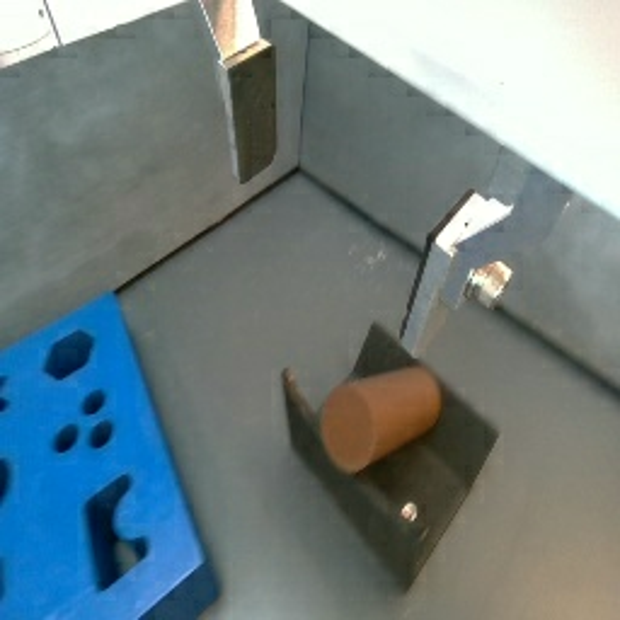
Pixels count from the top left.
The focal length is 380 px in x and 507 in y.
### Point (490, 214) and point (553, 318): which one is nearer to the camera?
point (490, 214)

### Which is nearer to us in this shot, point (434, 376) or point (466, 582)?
point (466, 582)

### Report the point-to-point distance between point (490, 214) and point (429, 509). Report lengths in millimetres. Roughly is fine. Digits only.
225

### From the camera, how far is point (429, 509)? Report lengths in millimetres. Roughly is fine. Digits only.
276

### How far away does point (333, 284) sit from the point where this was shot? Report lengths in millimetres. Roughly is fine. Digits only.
423

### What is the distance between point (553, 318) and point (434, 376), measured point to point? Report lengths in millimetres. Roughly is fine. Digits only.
140

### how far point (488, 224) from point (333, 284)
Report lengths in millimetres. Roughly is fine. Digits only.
328

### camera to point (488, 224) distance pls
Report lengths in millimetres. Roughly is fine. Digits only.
96

